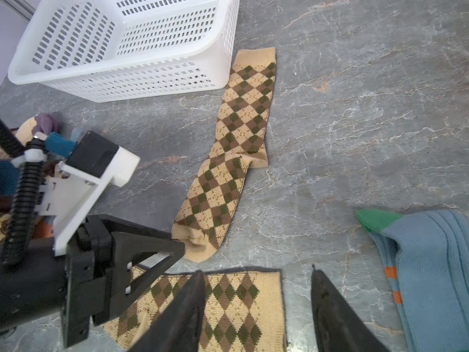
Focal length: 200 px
Q1. Looking at this photo, what's the depth of the tan-brown argyle sock seen at column 205, row 215? A rough figure will do.
A1. 26 cm

Q2. Is the gripper to the left of the tan-brown argyle sock seen at column 205, row 215 in the image?
A2. no

